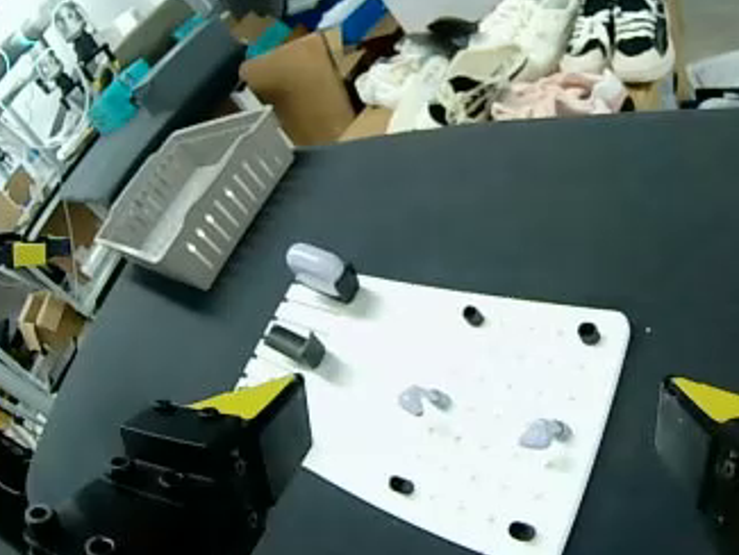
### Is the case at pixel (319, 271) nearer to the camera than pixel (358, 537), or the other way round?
Pixel (358, 537)

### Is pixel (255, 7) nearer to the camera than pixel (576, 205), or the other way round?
Pixel (576, 205)

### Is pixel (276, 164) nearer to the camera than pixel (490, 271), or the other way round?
Pixel (490, 271)

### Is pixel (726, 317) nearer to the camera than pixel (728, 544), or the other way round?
Pixel (728, 544)

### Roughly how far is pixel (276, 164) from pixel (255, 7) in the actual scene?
Approx. 393.9 cm

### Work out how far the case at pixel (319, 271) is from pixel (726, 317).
Approx. 28.0 cm

